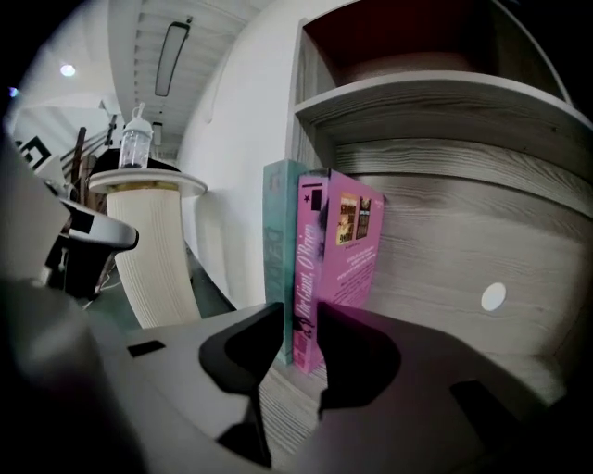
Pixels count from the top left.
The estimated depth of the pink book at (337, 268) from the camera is 129 mm.
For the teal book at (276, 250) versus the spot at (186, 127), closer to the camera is the teal book at (276, 250).
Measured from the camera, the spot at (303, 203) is 109 mm away.
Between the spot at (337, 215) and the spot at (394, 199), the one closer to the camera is the spot at (337, 215).
